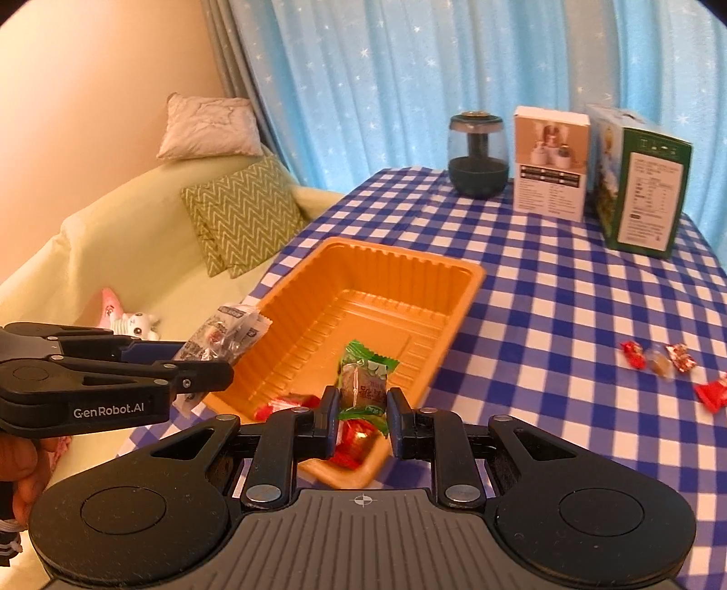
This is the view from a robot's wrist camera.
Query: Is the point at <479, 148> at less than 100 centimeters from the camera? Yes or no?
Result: yes
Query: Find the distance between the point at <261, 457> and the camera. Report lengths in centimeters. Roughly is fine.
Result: Around 7 centimeters.
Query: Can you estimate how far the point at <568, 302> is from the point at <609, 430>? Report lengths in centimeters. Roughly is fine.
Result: Roughly 18 centimeters in a straight line.
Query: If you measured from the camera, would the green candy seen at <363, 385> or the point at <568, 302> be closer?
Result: It's the green candy seen at <363, 385>.
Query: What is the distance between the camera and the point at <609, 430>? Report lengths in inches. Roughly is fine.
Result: Depth: 10 inches.
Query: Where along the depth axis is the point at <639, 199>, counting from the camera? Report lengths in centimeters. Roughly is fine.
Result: 36 centimeters or so.
